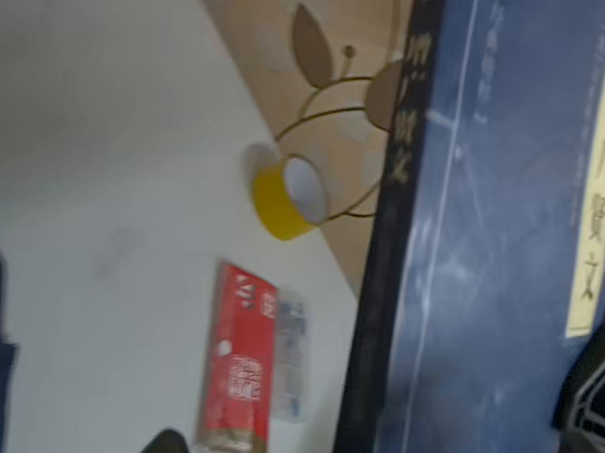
From the camera, how far is the spot at pixel (520, 116)?
A: 224 mm
B: 442 mm
C: 114 mm
C: 114 mm
So how far away from us is the spot at pixel (434, 75) in this picture?
A: 149 mm
B: 87 mm
C: 257 mm
D: 444 mm
B: 87 mm
Tell me: the spot at pixel (72, 119) or the spot at pixel (215, 160), which is nearer the camera?
A: the spot at pixel (72, 119)
B: the spot at pixel (215, 160)
A: the spot at pixel (72, 119)
How far apart are the spot at pixel (57, 49) and the spot at pixel (72, 119) in real space, point to point?
A: 296 mm
B: 63 mm
C: 136 mm
B: 63 mm
Which has the larger distance to the camera, the spot at pixel (35, 275) or the spot at pixel (57, 49)?
A: the spot at pixel (57, 49)
B: the spot at pixel (35, 275)
A: the spot at pixel (57, 49)
How far into the scene is the spot at pixel (343, 180), counting from the camera?
A: 734 mm
B: 357 mm
C: 173 mm
A: 734 mm
The spot at pixel (343, 180) from the spot at pixel (35, 275), distance?
A: 433 mm
B: 261 mm
A: 433 mm
